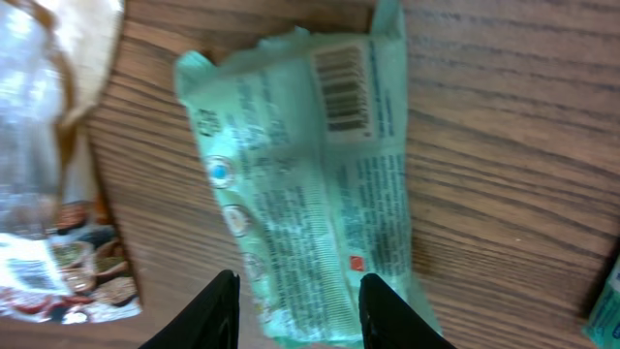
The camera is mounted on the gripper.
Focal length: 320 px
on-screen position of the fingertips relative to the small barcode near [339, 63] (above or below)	Below.
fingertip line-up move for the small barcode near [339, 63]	Right: 10 millimetres, up: 62 millimetres.
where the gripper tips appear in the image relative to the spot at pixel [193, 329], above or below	Above.
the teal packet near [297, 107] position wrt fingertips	Left: 3 millimetres, up: 49 millimetres, forward: 27 millimetres.
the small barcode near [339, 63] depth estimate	94 millimetres.
